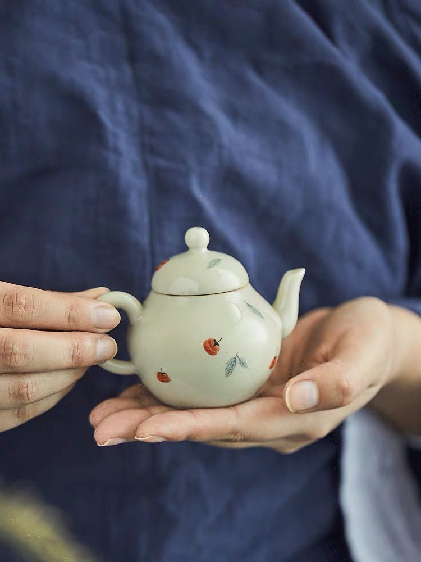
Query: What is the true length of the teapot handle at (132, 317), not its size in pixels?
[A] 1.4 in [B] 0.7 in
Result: A
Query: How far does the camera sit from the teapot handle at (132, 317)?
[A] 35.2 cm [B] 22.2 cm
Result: A
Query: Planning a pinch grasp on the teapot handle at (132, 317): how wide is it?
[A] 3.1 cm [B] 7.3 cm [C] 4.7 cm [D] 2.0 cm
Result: D
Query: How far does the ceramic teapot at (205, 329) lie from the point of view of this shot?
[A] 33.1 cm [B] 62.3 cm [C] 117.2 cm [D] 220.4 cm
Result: A
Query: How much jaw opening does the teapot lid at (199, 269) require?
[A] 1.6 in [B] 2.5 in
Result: A
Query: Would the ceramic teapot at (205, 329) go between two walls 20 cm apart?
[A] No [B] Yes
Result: B
